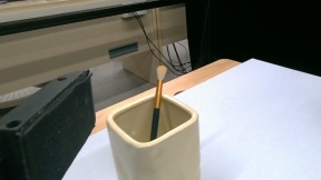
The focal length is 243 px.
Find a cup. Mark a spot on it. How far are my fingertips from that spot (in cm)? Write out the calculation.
Where the fingertips would meet: pixel (204, 78), depth: about 11.4 cm
Cup: pixel (155, 156), depth: about 22.3 cm
Forward = object depth - fingertip depth = 22.3 - 11.4 = 10.9 cm
Right of the fingertips: about -3.5 cm
Down from the fingertips: about 7.9 cm
Distance = sqrt(forward^2 + right^2 + down^2) = sqrt(10.9^2 + (-3.5)^2 + 7.9^2) = 13.9 cm
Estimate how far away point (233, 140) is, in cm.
37.5
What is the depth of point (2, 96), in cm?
158.8
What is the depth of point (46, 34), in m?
1.247
